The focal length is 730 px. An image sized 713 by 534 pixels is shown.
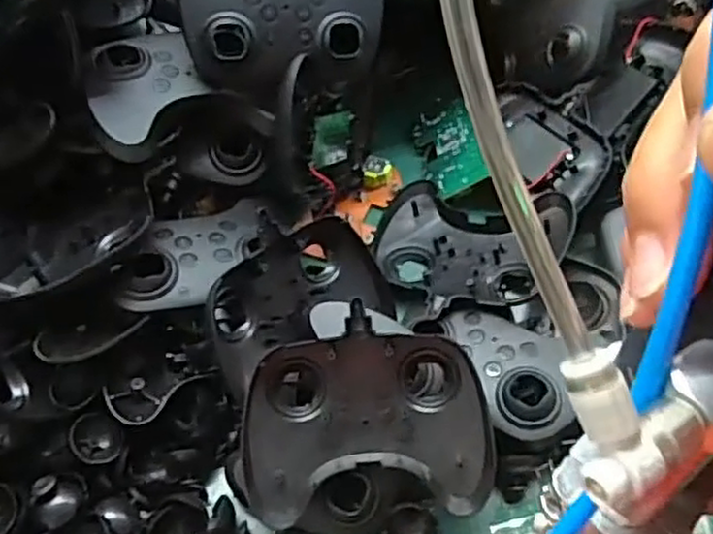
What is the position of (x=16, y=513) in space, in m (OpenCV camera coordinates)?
(-0.169, 0.122, 0.366)

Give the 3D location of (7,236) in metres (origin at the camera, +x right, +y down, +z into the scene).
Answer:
(-0.198, -0.018, 0.411)

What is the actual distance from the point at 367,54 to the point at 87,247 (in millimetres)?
201

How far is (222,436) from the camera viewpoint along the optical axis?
1.335 ft

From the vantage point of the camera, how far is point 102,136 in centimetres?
40.4

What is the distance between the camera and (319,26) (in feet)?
1.387

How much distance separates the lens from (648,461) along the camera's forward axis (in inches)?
4.33

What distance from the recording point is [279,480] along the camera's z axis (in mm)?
371

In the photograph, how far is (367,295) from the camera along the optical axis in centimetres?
44.8

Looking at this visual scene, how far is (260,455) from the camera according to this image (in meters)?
0.372

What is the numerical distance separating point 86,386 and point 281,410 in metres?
0.106

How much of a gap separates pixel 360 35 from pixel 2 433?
298 millimetres

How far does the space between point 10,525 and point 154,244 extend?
16.0 cm

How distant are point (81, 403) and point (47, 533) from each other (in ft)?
0.211

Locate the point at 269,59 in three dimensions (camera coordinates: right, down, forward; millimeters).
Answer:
(-51, -123, 422)

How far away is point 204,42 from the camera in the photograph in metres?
0.418

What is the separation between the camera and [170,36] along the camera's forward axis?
444 mm

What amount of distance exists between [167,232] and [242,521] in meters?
0.165
